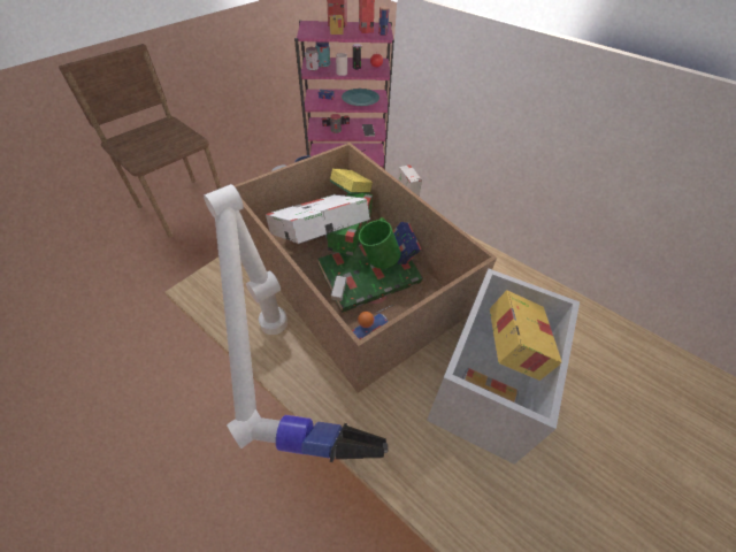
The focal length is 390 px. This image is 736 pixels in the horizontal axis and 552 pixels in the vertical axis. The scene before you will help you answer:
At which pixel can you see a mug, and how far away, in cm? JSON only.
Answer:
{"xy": [383, 250], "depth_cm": 99.6}

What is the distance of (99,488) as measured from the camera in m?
1.45

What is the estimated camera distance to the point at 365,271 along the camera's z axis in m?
1.07

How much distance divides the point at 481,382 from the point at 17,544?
1.68m

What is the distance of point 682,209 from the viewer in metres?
1.04

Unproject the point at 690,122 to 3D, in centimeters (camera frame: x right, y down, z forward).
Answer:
(77.2, -36.7, 92.5)

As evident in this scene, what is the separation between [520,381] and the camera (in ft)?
3.08

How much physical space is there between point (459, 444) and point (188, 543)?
1.12m

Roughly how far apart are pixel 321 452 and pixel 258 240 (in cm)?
57.6

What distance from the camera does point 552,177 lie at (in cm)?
122.6

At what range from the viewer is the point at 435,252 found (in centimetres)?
108.0

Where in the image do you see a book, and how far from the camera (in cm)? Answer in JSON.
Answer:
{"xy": [366, 277], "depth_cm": 106.4}

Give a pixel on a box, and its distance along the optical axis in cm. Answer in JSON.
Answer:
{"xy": [406, 243], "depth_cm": 105.6}

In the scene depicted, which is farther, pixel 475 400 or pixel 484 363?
pixel 484 363

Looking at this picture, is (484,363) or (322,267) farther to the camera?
(322,267)

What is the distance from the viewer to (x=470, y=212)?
1.52 meters

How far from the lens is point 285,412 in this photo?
164.7 centimetres

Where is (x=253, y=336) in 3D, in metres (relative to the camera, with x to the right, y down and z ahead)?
(-0.297, 0.156, 1.002)

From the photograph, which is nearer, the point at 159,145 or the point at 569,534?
the point at 569,534

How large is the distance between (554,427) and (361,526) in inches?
40.80
